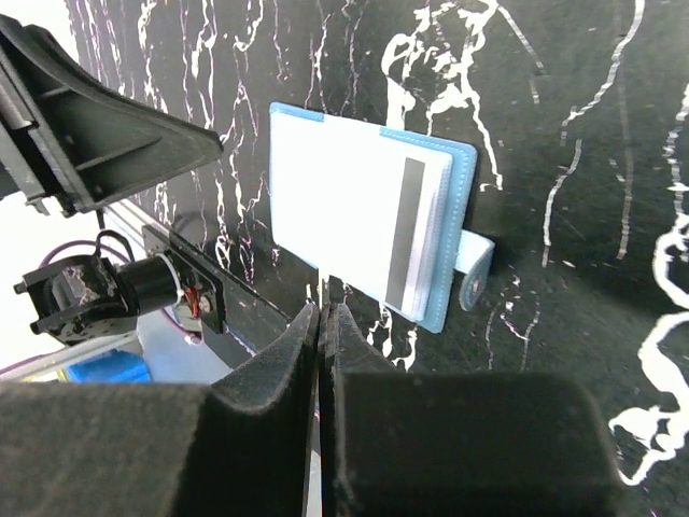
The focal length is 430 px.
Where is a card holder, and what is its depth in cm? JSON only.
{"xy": [383, 191], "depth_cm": 22.7}
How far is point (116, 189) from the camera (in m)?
0.25
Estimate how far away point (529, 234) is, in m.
0.18
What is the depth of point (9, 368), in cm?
63.6
